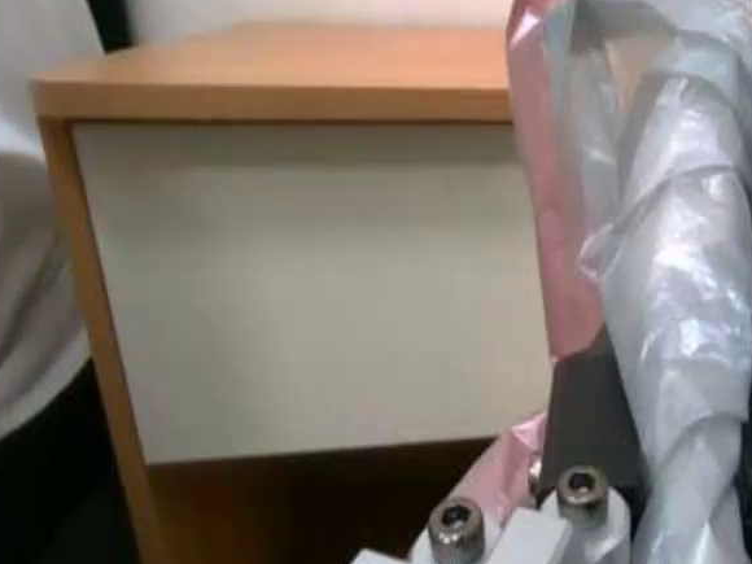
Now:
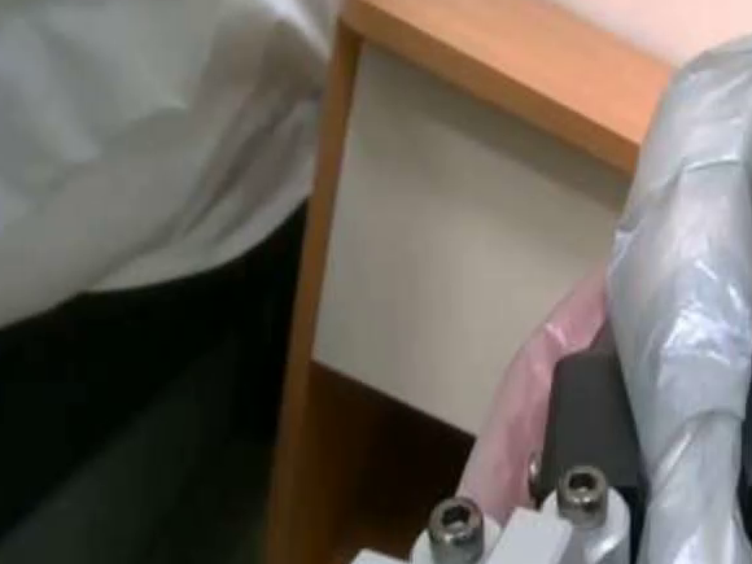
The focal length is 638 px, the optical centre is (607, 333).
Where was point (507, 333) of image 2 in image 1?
[325, 338]
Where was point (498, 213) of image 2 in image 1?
[272, 226]
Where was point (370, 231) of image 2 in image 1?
[155, 310]
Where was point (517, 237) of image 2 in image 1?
[299, 240]
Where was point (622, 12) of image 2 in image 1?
[398, 0]
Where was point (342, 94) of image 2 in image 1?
[73, 188]
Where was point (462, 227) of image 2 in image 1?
[242, 259]
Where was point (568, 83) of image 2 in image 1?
[303, 70]
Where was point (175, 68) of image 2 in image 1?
out of view
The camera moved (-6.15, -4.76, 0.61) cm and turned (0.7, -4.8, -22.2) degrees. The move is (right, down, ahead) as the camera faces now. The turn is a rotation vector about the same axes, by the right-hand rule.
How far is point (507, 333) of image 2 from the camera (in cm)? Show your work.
Match in image 1: (325, 338)
Lens distortion: small
With the camera's turn undone = (325, 338) rotated by (-0.7, 4.8, 22.2) degrees = (402, 252)
Disparity in x = 402 - 507 = -105 px
Pixels from centre = 402 - 607 = -205 px
Depth = (focal length · move right - pixels from centre · move ahead) / disparity = (638 · (-6.15) - (-205) · 0.61) / (-105) = (-3923.7 - (-125.05)) / (-105) = -3798.65 / (-105) = 36.2 cm
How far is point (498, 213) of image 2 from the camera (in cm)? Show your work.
Match in image 1: (272, 226)
Lens distortion: small, but non-square pixels can throw off triangulation
Depth ≈ 33.6 cm
